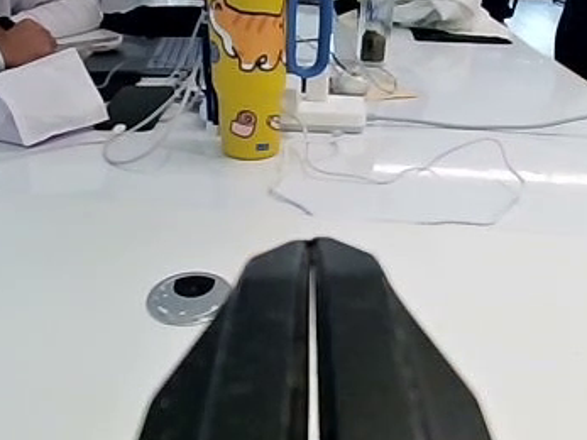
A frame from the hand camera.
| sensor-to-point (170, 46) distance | 109 cm |
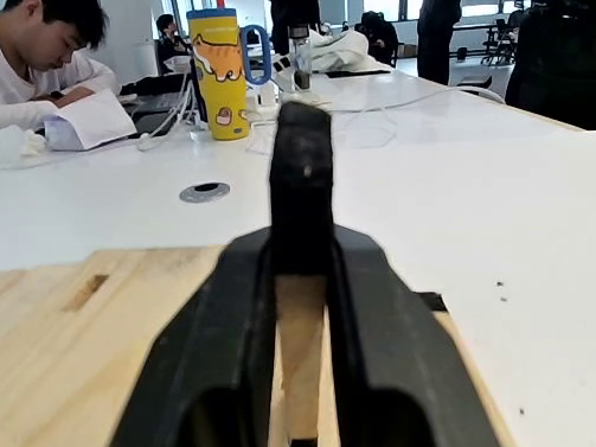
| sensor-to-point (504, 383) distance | 16 cm |
